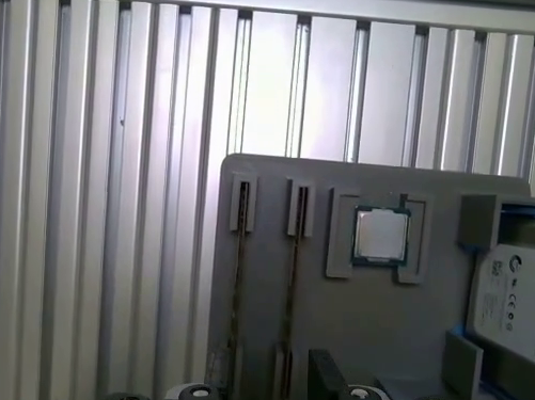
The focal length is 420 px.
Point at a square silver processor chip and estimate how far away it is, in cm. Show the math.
Location: (381, 228)
Endpoints: (378, 262), (382, 208)
Apparent size = √((382 − 378)² + (262 − 208)²) = 54 px
Actual size ≈ 3.5 cm
Depth = focal length × actual size ÷ apparent size = 420 × 3.5 ÷ 54 = 27.2 cm
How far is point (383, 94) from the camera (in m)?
0.280
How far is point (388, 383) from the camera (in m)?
0.280
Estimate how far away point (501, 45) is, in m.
0.277
